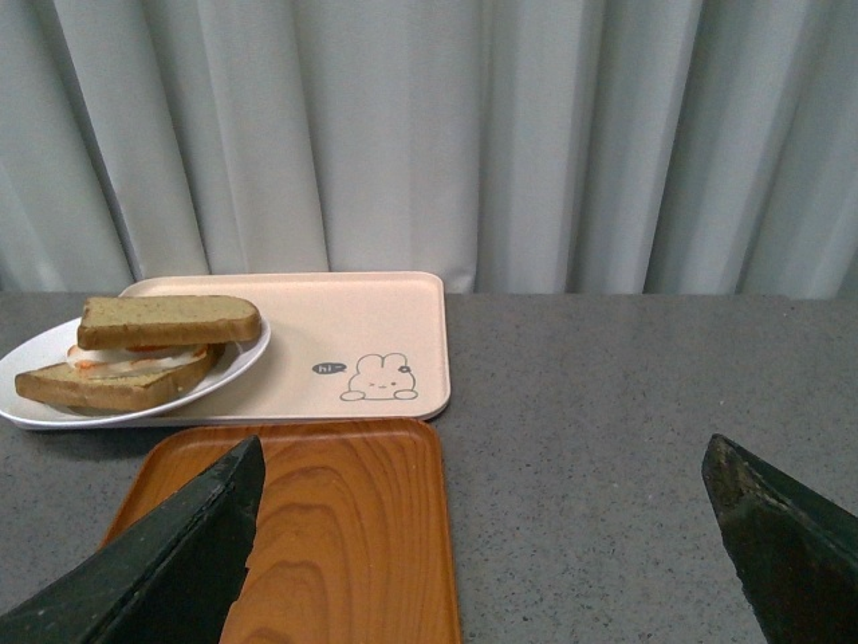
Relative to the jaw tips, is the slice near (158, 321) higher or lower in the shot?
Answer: higher
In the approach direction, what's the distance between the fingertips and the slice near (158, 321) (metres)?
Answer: 0.321
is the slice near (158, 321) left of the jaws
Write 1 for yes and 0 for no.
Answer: 1
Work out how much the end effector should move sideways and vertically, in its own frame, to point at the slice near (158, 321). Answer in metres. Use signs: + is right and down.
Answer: [-0.242, 0.153]
